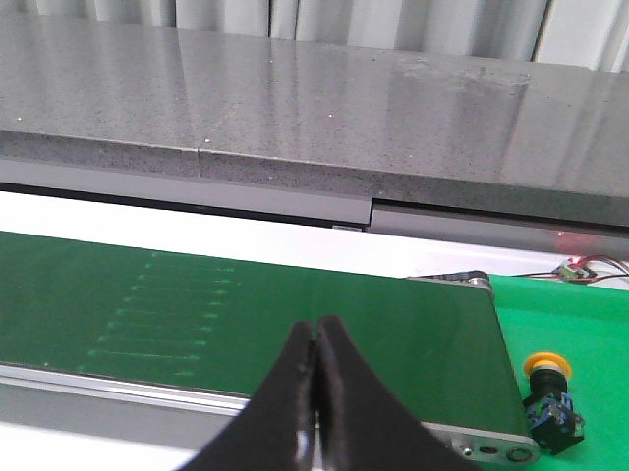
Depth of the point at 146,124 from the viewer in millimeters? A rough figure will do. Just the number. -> 657
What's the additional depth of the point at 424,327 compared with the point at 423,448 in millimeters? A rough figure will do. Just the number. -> 339
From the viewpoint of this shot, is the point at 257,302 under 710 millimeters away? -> yes
